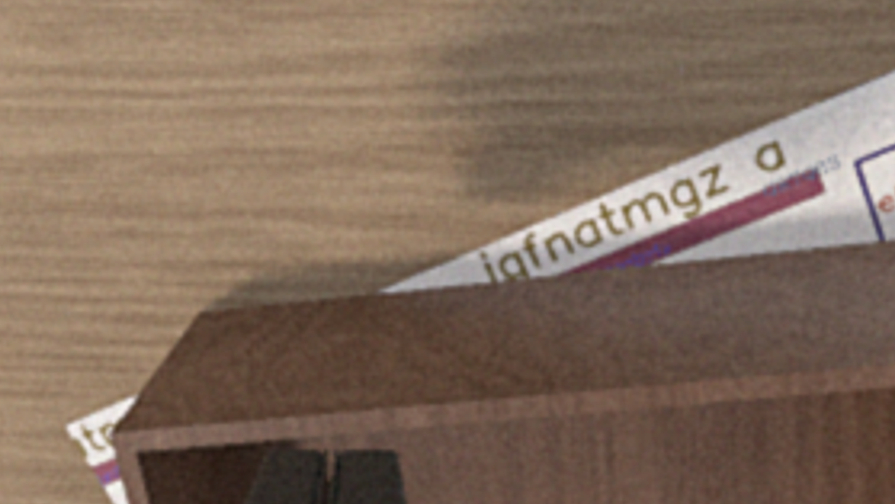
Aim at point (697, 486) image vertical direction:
Down.
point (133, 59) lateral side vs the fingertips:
Left.
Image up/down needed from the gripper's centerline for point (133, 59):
Up.
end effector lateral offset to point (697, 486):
Right: 11.5 cm.
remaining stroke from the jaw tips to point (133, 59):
11.9 cm.
